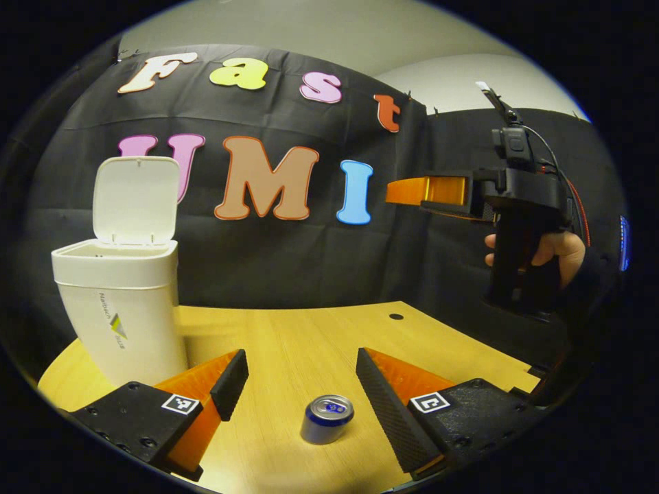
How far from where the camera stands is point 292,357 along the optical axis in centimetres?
40.2

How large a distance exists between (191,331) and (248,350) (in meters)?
0.162

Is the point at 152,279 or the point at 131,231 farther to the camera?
the point at 131,231

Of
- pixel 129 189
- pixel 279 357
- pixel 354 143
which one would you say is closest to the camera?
pixel 129 189

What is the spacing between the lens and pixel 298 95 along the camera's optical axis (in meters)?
0.620

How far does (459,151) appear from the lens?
76.1cm

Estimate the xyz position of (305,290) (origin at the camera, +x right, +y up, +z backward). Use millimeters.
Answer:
(-87, -182, -778)

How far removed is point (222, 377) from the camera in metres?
0.090

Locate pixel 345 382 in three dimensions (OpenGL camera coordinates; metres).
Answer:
(0.040, -0.291, -0.338)

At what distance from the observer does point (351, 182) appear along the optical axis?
761 millimetres

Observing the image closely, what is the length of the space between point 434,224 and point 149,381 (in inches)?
44.25

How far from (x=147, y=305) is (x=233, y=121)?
65.8 centimetres

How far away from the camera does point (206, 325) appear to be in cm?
45.8

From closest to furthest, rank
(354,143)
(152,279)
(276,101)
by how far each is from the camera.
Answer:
(152,279), (276,101), (354,143)

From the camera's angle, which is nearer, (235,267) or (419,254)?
(235,267)

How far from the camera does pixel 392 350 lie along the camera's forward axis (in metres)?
0.462

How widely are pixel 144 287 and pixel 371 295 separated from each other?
2.773 feet

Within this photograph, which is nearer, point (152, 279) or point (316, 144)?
point (152, 279)

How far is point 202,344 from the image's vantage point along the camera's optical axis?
0.378m

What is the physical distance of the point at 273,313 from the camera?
59.8 centimetres

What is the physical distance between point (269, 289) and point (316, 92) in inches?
34.58

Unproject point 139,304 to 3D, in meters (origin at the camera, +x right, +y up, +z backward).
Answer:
(-0.221, -0.079, -0.174)

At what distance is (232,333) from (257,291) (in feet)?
0.847
